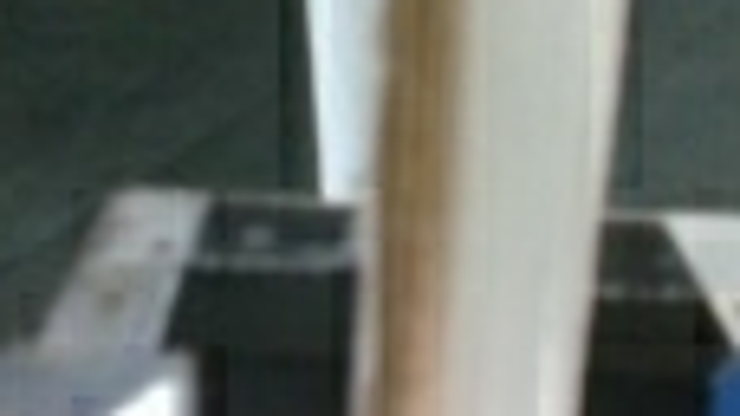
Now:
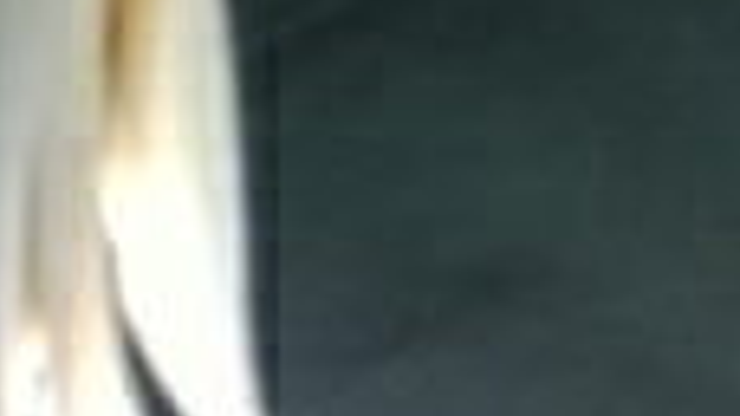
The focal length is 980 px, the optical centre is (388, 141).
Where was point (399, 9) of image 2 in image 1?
[192, 170]
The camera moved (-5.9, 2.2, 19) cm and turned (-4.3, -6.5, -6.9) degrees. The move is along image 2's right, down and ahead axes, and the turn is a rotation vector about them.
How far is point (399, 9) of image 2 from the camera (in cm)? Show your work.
In image 1: (192, 170)
Lens distortion: small
Corrected for the turn = (192, 170) rotated by (4.3, 6.5, 6.9) degrees = (308, 80)
Disparity in x = 308 - 399 = -91 px
Pixels from centre = 308 - 388 = -80 px
Depth = (focal length * move right - pixels from centre * move ahead) / disparity = (980 * (-5.9) - (-80) * 19) / (-91) = (-5782 - (-1520)) / (-91) = -4262 / (-91) = 46.8 cm
